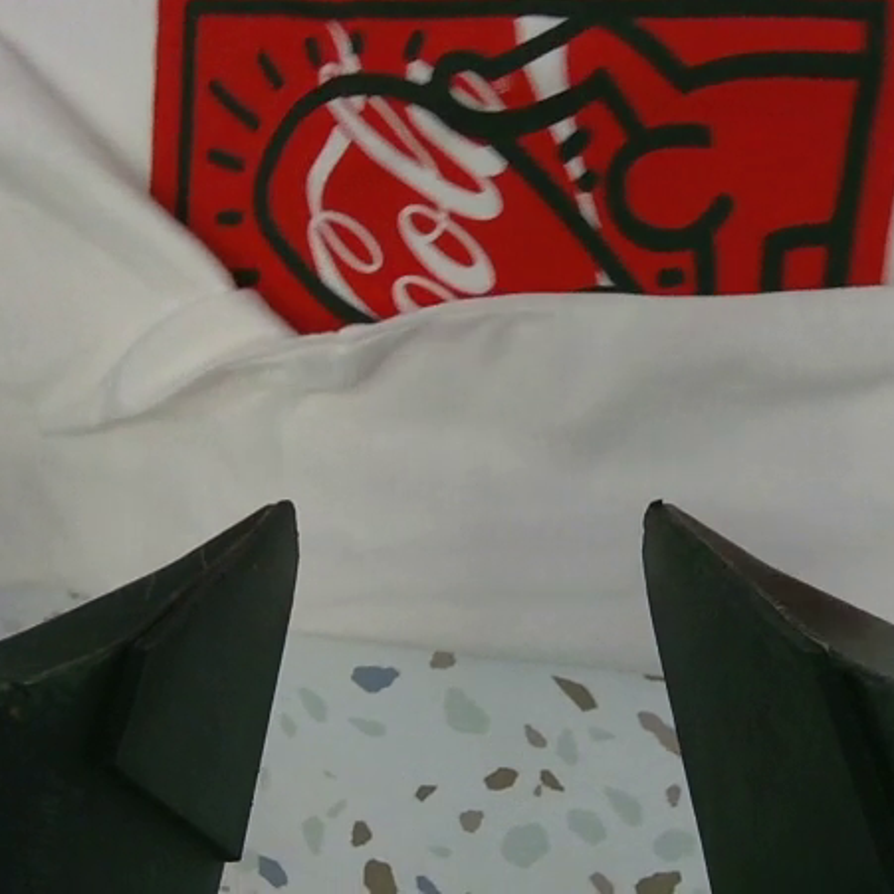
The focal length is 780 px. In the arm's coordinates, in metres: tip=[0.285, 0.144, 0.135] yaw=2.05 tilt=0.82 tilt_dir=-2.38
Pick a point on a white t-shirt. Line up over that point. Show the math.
White t-shirt: at (60, 399)
Spot straight below the gripper: (574, 450)
Error right in the picture: about -0.211 m
Error up in the picture: about 0.014 m
Picture right, in the arm's axes = (cos(yaw), sin(yaw)) = (cos(2.05), sin(2.05)) = (-0.461, 0.887)
Picture up, in the arm's axes = (-sin(yaw), cos(yaw)) = (-0.887, -0.461)
Move = error right * picture right + error up * picture up = -0.211 * (-0.461, 0.887) + 0.014 * (-0.887, -0.461) = (0.085, -0.194) m
Target = tip + move = (0.285, 0.144) + (0.085, -0.194) = (0.370, -0.050) m
Length of the move = sqrt(0.085^2 + (-0.194)^2) = 0.212 m
Lined up to begin with (within 0.02 m)? 0.212 >= 0.02, so no
